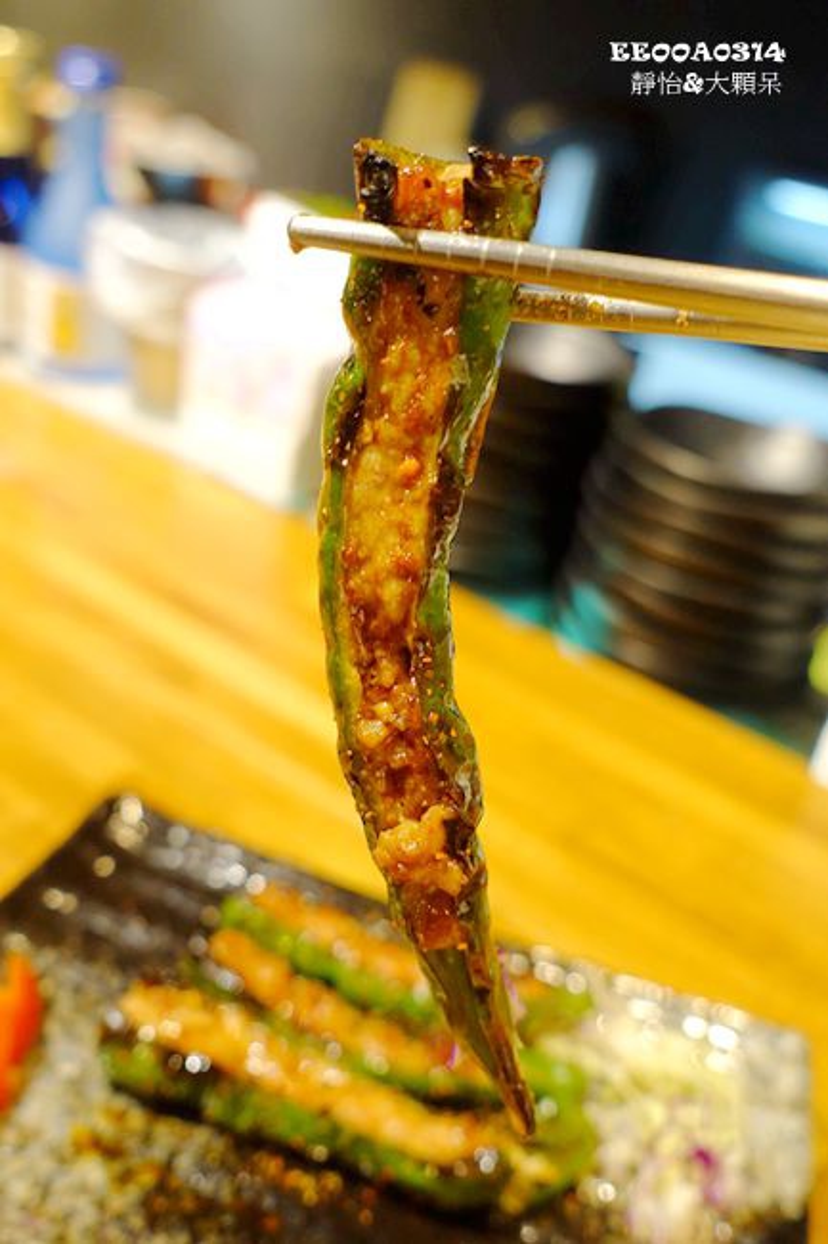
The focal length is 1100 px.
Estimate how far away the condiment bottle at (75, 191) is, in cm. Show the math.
Endpoints: (71, 47), (69, 374)
Physical size ≈ 25.7 cm
Apparent size = √((71 − 69)² + (374 − 47)²) = 327 px
Distance = focal length × physical size / apparent size = 1100 × 25.7 / 327 = 86.5 cm
